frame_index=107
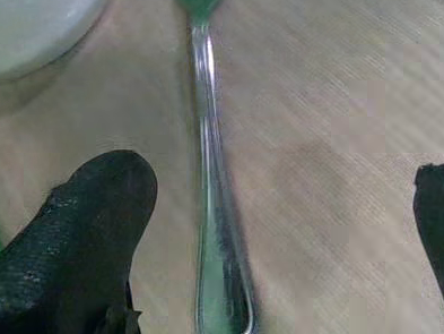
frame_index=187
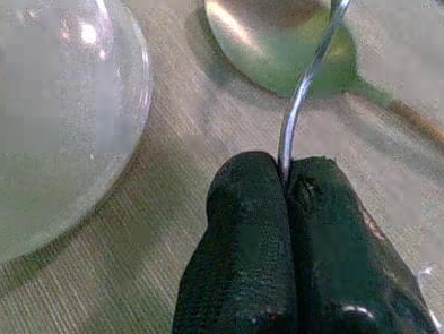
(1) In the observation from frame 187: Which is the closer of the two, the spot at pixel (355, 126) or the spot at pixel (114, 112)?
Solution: the spot at pixel (114, 112)
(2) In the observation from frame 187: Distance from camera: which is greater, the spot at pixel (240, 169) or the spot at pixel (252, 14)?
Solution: the spot at pixel (252, 14)
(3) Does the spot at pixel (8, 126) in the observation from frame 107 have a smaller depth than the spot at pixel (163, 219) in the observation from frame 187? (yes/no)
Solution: no
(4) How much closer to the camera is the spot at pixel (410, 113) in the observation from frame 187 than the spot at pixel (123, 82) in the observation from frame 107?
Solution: 0.042 m
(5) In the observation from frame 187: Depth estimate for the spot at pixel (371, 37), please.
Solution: 0.166 m
